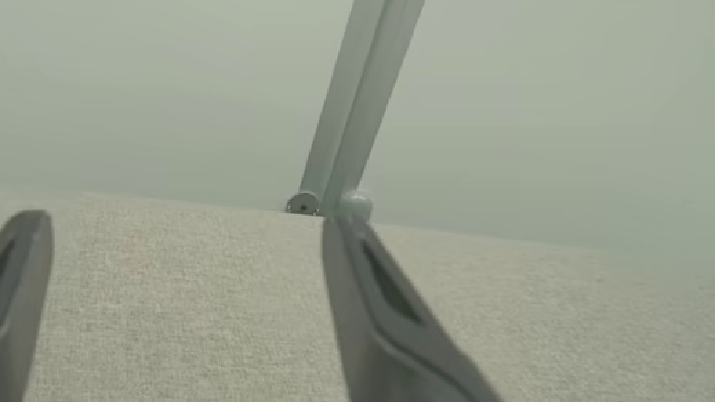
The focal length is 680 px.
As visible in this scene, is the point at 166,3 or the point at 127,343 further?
the point at 166,3

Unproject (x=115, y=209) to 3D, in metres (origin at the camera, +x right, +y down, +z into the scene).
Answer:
(-0.130, 0.005, 0.354)

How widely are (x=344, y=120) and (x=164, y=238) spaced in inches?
12.82

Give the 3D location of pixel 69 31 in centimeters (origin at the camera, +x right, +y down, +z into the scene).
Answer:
(-23.2, -14.2, 52.2)

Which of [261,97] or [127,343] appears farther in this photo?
[261,97]

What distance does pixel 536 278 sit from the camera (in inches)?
16.99

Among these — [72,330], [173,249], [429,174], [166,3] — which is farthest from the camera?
[429,174]

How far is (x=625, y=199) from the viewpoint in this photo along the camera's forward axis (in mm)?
786

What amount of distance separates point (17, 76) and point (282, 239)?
31.1 centimetres

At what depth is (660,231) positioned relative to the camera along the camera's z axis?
82.2 centimetres

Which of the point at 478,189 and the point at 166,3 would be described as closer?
the point at 166,3

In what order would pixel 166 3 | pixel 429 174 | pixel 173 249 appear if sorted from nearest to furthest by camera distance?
pixel 173 249, pixel 166 3, pixel 429 174

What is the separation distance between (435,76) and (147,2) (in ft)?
0.877

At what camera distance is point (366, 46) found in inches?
24.15

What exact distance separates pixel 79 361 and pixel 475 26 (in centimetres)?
49.0

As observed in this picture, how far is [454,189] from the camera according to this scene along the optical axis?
28.26 inches

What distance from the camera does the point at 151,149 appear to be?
596mm

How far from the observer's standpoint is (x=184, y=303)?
0.299 meters

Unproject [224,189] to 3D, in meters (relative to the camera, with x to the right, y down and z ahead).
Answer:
(-0.125, -0.011, 0.644)

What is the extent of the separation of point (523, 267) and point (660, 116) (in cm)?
37.5

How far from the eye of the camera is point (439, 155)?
27.25 inches

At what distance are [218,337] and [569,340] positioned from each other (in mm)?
184

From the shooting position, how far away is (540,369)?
34.3 cm
